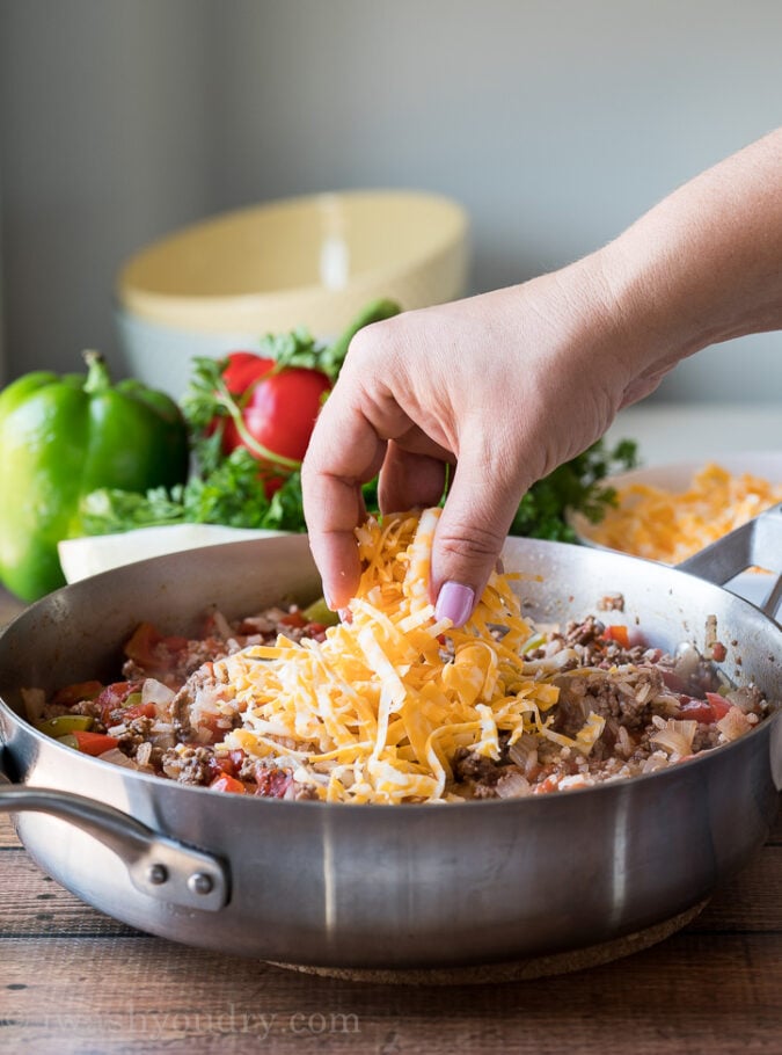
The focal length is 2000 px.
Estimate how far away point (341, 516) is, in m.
0.658
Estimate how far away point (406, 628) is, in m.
0.637
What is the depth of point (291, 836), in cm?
55.3
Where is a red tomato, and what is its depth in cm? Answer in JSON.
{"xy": [272, 410], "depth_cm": 90.4}
